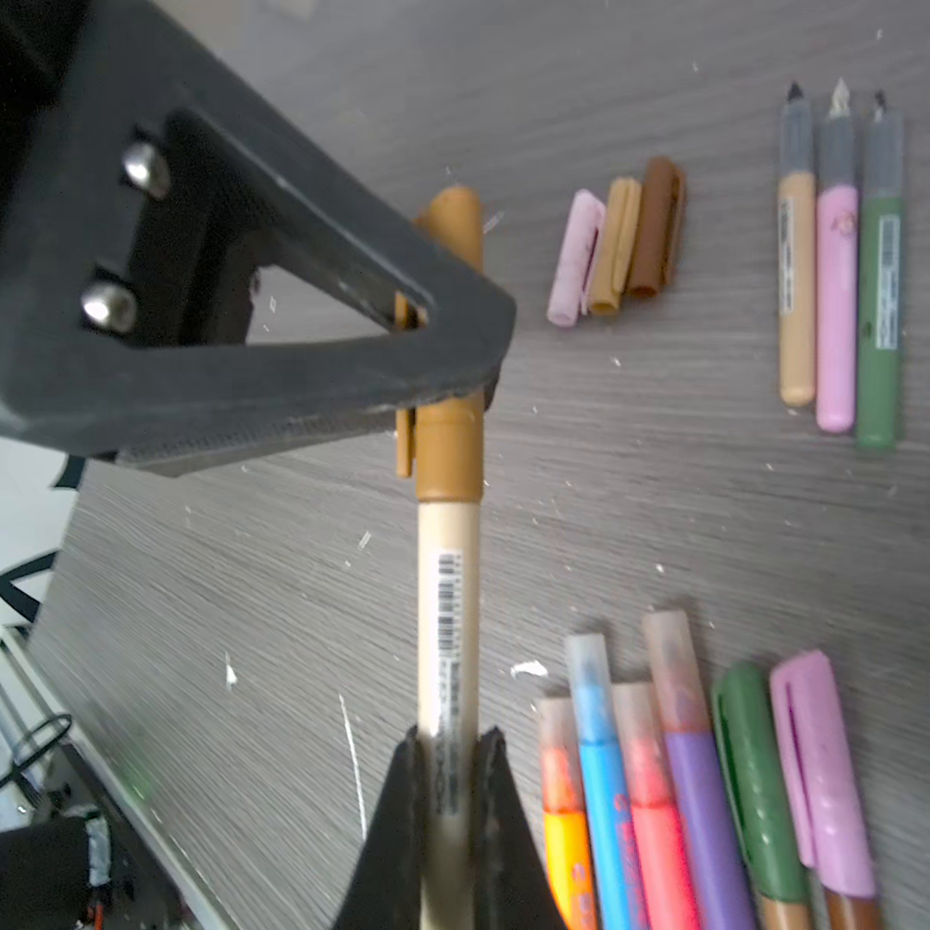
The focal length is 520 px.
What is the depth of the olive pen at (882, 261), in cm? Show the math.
Physical size ≈ 11.6 cm
Edges: (877, 449), (887, 108)
Apparent size = √((887 - 877)² + (449 - 108)²) = 341 px
Depth = focal length × physical size / apparent size = 520 × 11.6 / 341 = 17.7 cm
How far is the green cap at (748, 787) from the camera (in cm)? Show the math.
Physical size ≈ 1.6 cm
Edges: (728, 792), (783, 781)
Apparent size = √((783 - 728)² + (792 - 781)²) = 56 px
Depth = focal length × physical size / apparent size = 520 × 1.6 / 56 = 14.9 cm
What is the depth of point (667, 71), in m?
0.244
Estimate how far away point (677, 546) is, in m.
0.195
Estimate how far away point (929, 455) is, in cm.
15.9
